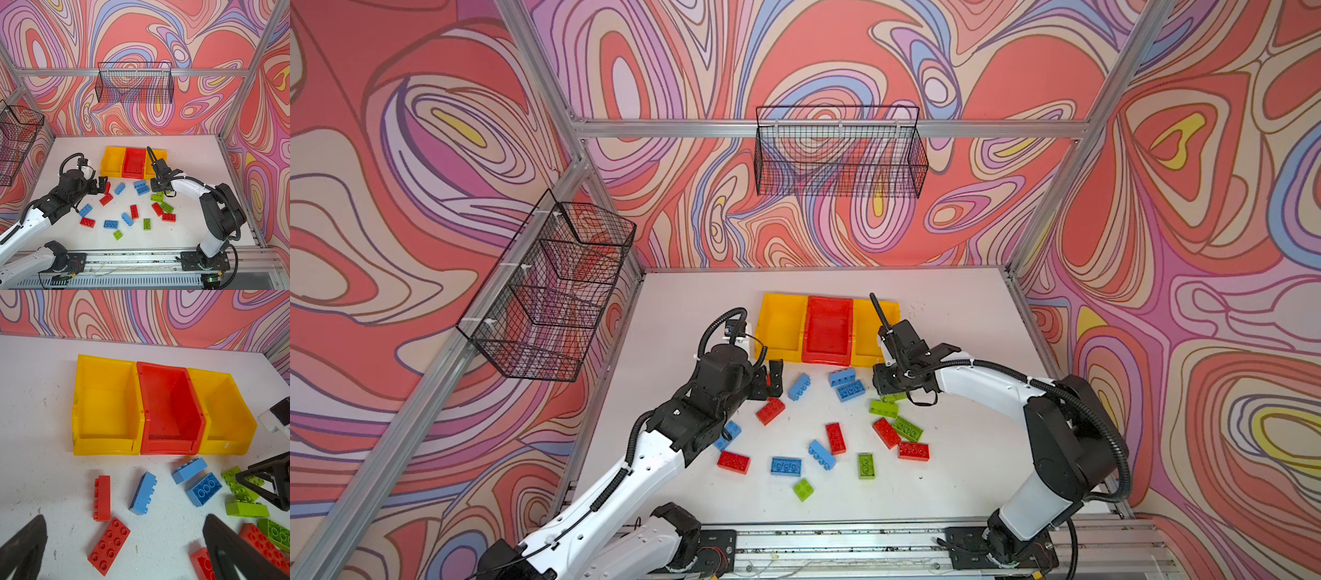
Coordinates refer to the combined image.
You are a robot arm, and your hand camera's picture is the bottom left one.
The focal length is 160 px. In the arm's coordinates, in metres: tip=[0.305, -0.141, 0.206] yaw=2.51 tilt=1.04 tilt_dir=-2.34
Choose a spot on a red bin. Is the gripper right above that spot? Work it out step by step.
Red bin: at (186, 402)
Where the gripper would land: (96, 536)
Gap right in the picture ≈ 0.171 m
Gap up in the picture ≈ 0.233 m
Picture right, in the arm's axes = (cos(yaw), sin(yaw)) = (cos(2.51), sin(2.51)) = (-0.807, 0.590)
Picture up, in the arm's axes = (-sin(yaw), cos(yaw)) = (-0.590, -0.807)
Move = gap right * picture right + gap up * picture up = 0.171 * (-0.807, 0.590) + 0.233 * (-0.590, -0.807) = (-0.275, -0.087) m
New position = tip + move = (0.305, -0.141) + (-0.275, -0.087) = (0.030, -0.228) m
Length of the move = sqrt((-0.275)^2 + (-0.087)^2) = 0.288 m
Lined up (within 0.02 m)? 0.288 >= 0.02, so no
